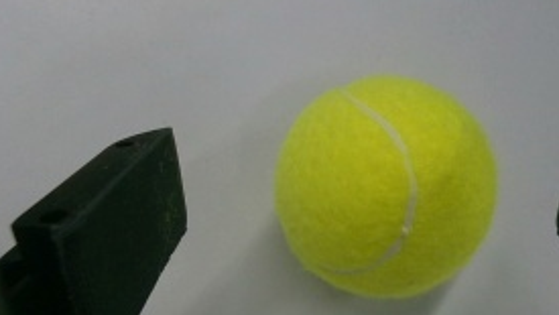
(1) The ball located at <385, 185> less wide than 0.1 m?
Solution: Yes
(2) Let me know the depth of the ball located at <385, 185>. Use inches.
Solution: 4.1 in
